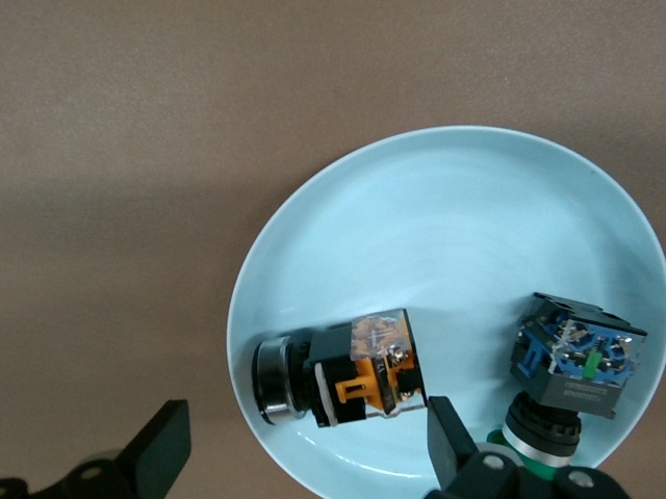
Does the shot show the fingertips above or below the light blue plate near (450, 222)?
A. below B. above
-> A
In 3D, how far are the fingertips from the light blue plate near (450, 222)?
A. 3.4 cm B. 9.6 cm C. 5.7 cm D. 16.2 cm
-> B
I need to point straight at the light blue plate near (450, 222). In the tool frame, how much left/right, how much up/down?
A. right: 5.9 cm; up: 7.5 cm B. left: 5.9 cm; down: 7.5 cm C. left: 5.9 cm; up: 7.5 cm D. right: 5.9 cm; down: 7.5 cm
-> A
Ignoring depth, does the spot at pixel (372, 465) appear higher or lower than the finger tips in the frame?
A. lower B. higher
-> A
